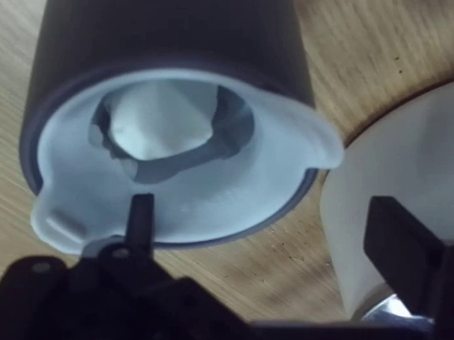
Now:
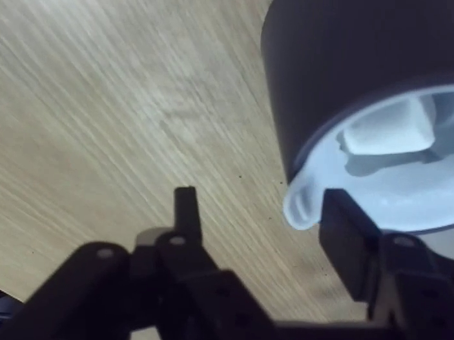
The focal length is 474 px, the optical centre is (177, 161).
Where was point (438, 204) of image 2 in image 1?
[236, 206]
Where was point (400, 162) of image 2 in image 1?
[194, 163]
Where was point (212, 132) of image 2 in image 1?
hidden
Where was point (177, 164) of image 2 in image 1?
hidden
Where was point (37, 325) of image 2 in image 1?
on the gripper
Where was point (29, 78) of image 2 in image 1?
out of view
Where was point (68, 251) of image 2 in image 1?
out of view
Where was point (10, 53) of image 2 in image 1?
out of view
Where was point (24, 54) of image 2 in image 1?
out of view
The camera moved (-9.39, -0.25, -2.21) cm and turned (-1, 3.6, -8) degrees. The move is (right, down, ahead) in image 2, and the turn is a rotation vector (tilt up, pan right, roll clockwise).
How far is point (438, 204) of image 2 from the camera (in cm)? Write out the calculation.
Match in image 1: (236, 206)
Lens distortion: small
With the camera's turn undone = (236, 206) rotated by (1, -3.6, 8) degrees = (200, 203)
Disparity in x = 200 − 438 = -238 px
Pixels from centre = 200 − 177 = 23 px
Depth = (focal length × move right − pixels from centre × move ahead) ÷ disparity = (474 × (-9.39) − 23 × (-2.21)) ÷ (-238) = (-4450.86 − (-50.83)) ÷ (-238) = -4400.03 ÷ (-238) = 18.5 cm
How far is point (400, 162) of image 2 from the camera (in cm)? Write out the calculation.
Match in image 1: (194, 163)
Lens distortion: small
With the camera's turn undone = (194, 163) rotated by (1, -3.6, 8) degrees = (164, 155)
Disparity in x = 164 − 400 = -236 px
Pixels from centre = 164 − 177 = -13 px
Depth = (focal length × move right − pixels from centre × move ahead) ÷ disparity = (474 × (-9.39) − (-13) × (-2.21)) ÷ (-236) = (-4450.86 − 28.73) ÷ (-236) = -4479.59 ÷ (-236) = 19.0 cm
